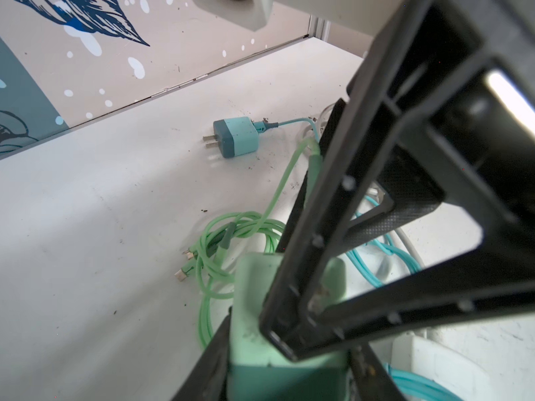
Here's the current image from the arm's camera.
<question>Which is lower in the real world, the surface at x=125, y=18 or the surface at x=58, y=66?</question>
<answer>The surface at x=58, y=66.</answer>
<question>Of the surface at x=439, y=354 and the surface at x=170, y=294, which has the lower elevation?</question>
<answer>The surface at x=170, y=294.</answer>
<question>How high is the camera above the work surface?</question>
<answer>Around 19.4 cm.</answer>
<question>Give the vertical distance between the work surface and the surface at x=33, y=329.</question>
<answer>Around 0.0 cm.</answer>
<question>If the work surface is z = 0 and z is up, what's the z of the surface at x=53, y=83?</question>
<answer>Around 3.0 cm.</answer>
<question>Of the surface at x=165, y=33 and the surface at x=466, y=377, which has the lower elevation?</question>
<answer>The surface at x=466, y=377.</answer>
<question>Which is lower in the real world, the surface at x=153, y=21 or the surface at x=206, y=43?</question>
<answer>The surface at x=206, y=43.</answer>
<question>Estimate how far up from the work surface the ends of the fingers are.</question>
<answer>Around 8.9 cm.</answer>
